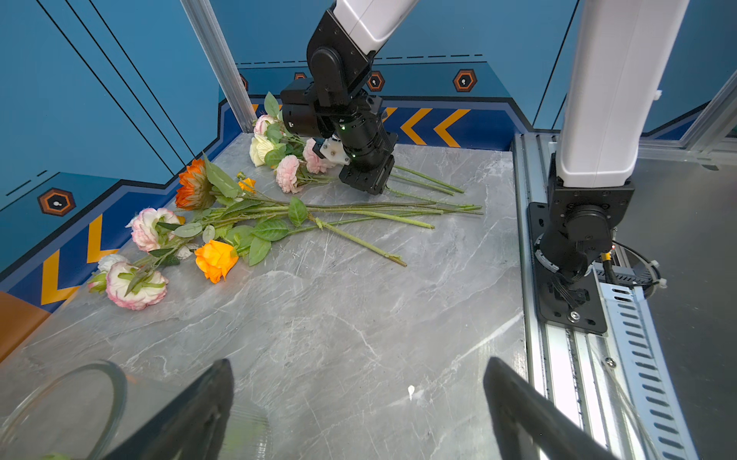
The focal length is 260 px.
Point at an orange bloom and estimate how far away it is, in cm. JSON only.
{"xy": [216, 254], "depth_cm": 41.3}
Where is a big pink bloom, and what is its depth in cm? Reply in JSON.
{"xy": [144, 234], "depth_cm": 41.4}
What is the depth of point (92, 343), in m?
0.389
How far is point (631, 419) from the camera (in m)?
0.259
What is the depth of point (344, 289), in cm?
38.9
